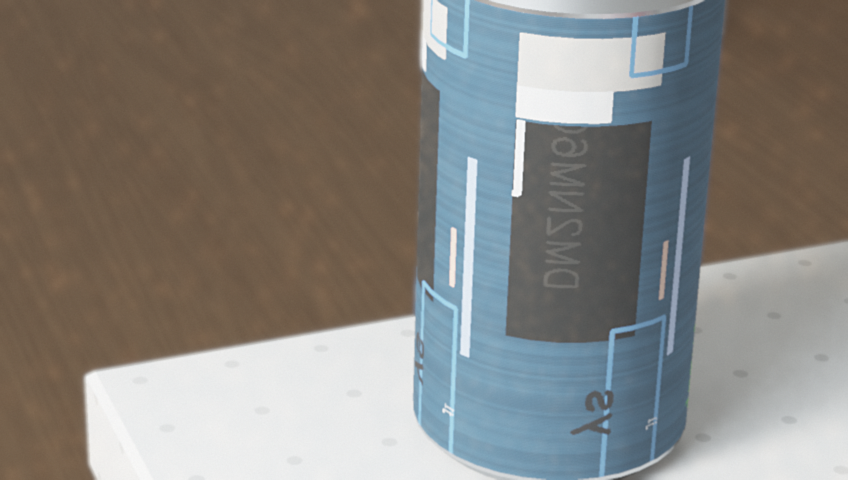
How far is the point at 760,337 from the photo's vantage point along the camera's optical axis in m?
0.569

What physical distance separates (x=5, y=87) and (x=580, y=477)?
7.366ft

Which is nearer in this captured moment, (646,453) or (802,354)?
(646,453)

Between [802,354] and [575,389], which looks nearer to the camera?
[575,389]

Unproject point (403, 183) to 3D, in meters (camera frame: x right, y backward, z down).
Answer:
(-0.023, -2.445, -0.063)

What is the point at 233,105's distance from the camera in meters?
2.630

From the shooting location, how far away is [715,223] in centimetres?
237.5

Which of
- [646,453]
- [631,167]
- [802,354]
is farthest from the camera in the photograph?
[802,354]

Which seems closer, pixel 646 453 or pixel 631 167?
pixel 631 167

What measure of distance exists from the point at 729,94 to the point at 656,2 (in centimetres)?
227.9

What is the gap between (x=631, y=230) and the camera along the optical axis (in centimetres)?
47.1

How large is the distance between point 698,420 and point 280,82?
86.35 inches

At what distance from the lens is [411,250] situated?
2.298 metres

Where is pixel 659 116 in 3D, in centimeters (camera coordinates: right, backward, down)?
(5.0, -46.1, -2.6)

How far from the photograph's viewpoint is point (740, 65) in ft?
9.145

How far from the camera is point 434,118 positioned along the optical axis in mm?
477

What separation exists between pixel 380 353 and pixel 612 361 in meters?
0.089

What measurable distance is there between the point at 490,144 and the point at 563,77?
0.023 m

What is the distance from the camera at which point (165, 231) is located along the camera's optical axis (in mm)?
2323

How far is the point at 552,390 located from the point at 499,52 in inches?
3.15

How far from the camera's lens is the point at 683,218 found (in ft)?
1.574

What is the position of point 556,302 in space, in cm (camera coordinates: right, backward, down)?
(2.9, -47.6, 1.4)

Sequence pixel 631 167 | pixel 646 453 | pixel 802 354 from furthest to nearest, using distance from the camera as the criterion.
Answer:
pixel 802 354 → pixel 646 453 → pixel 631 167
